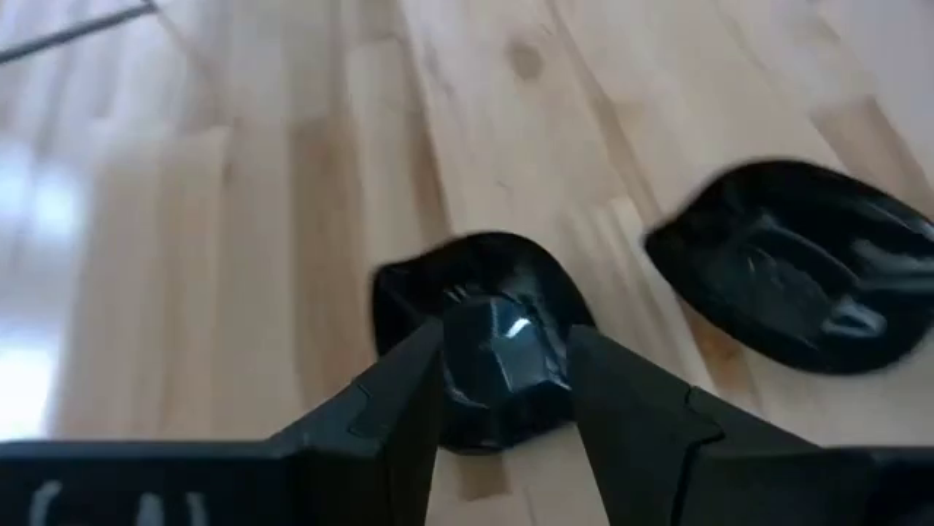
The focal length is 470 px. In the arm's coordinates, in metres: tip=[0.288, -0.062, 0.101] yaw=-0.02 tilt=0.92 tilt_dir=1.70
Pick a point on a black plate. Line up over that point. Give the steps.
Black plate: at (488, 284)
Going straight down, the gripper lands at: (538, 426)
Error right in the picture ≈ -0.016 m
Error up in the picture ≈ 0.059 m
Picture right, in the arm's axes = (cos(yaw), sin(yaw)) = (cos(-0.02), sin(-0.02)) = (1.000, -0.020)
Picture up, in the arm's axes = (-sin(yaw), cos(yaw)) = (0.020, 1.000)
Move = error right · picture right + error up · picture up = -0.016 · (1.000, -0.020) + 0.059 · (0.020, 1.000) = (-0.015, 0.059) m
Target = tip + move = (0.288, -0.062) + (-0.015, 0.059) = (0.273, -0.003) m
Length of the move = √((-0.015)² + 0.059²) = 0.061 m
Lined up already (within 0.02 m)? 0.061 ≥ 0.02, so no
